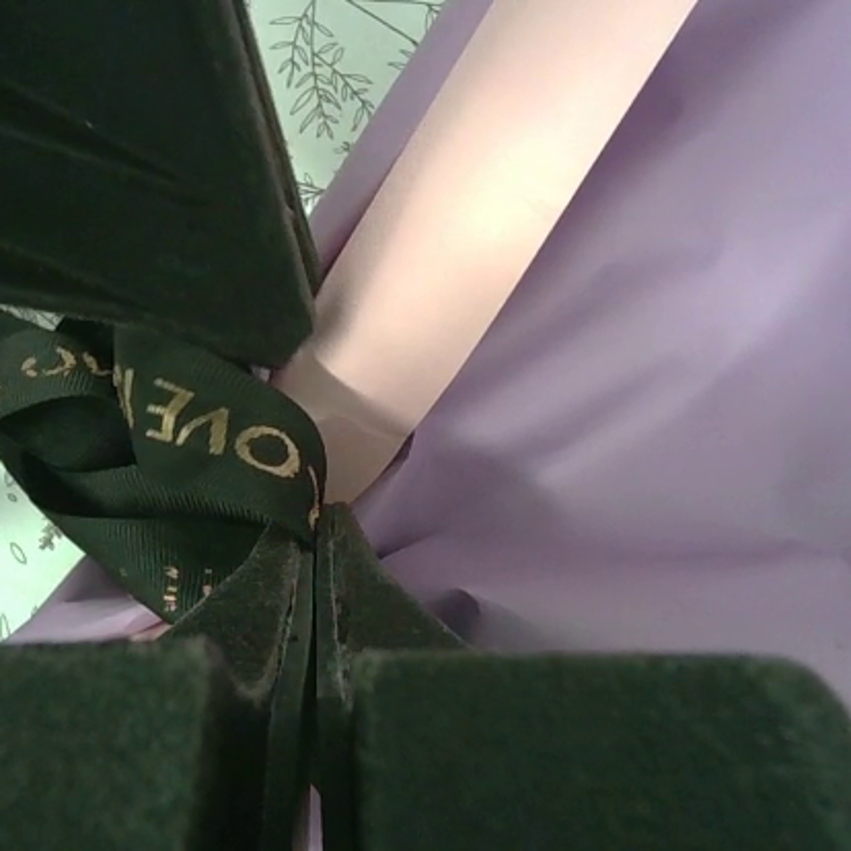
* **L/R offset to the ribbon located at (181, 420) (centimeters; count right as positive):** -2.2
